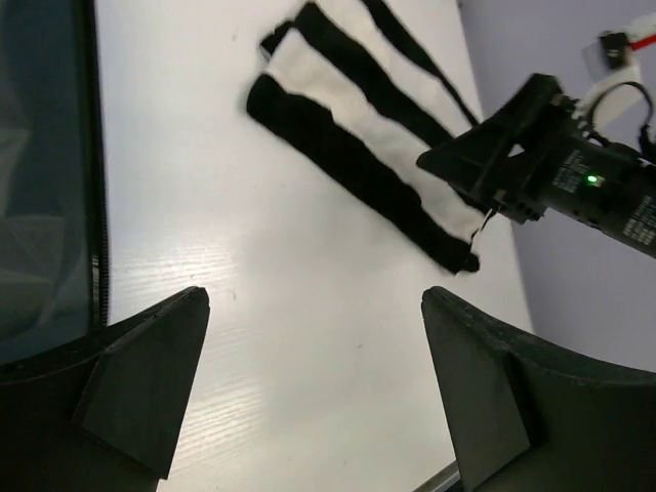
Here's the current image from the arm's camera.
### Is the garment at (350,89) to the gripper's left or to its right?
right

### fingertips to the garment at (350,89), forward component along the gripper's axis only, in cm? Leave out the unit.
35.3

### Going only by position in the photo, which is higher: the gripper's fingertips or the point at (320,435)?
the gripper's fingertips

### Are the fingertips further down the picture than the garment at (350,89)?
yes

